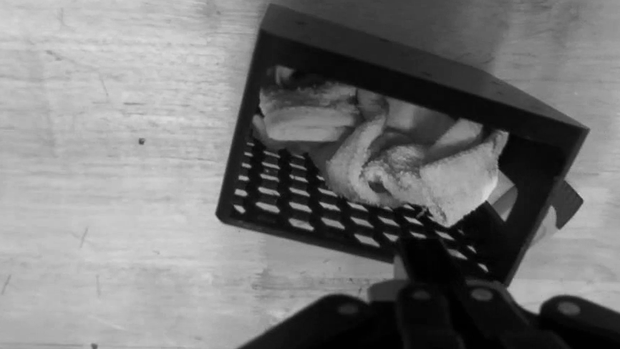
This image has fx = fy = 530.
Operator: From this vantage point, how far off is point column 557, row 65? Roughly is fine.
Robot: From where the picture was taken, point column 557, row 65 is about 33 centimetres away.
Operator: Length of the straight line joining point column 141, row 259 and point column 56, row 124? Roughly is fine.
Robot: The vector from point column 141, row 259 to point column 56, row 124 has a length of 11 centimetres.
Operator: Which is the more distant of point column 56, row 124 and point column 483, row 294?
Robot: In this photo, of point column 56, row 124 and point column 483, row 294, the more distant one is point column 56, row 124.
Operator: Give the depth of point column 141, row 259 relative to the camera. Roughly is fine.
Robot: Measured from the camera, point column 141, row 259 is 37 centimetres away.
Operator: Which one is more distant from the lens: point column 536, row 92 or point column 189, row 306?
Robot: As for point column 536, row 92 and point column 189, row 306, the farther away is point column 189, row 306.
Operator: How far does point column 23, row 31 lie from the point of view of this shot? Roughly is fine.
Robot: Point column 23, row 31 appears at a camera distance of 31 centimetres.
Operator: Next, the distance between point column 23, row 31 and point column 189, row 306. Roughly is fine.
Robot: From point column 23, row 31 to point column 189, row 306 it is 21 centimetres.
